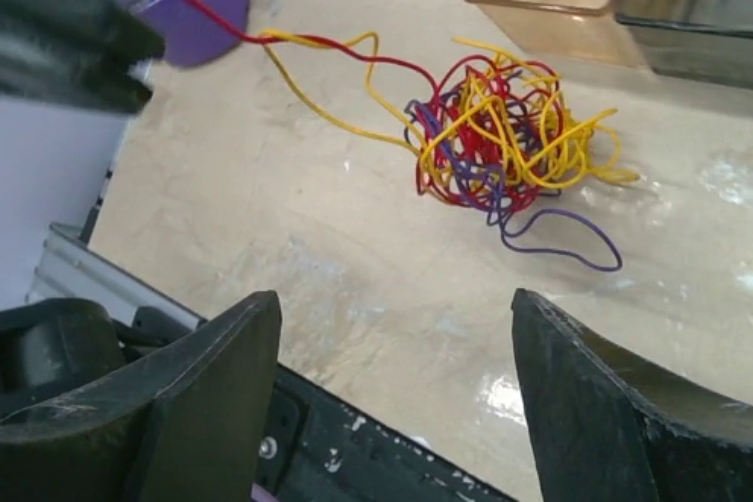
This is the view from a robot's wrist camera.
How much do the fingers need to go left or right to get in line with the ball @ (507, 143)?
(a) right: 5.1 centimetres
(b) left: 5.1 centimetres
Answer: (a)
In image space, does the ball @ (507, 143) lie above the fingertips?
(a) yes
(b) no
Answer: (a)
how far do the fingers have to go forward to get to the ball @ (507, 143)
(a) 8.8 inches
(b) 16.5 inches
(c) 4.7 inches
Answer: (c)
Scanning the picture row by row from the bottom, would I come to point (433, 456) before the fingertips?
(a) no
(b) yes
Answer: (b)
